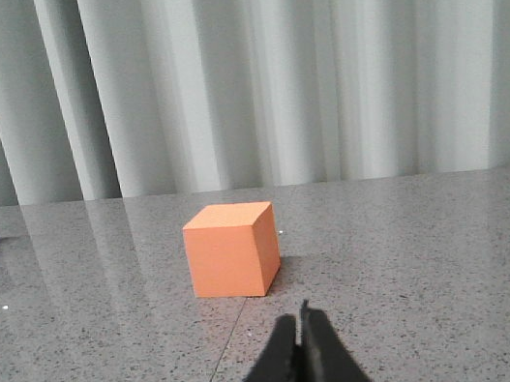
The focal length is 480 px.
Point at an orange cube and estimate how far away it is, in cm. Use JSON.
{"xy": [230, 249], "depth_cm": 37.6}
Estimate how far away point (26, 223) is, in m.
0.665
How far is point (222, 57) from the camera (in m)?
0.676
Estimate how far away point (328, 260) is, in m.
0.437
